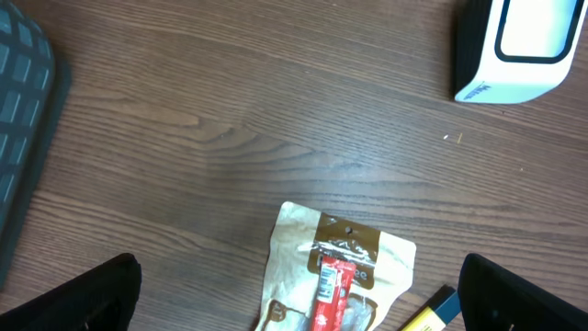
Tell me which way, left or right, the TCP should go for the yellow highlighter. right
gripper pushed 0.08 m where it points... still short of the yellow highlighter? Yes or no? yes
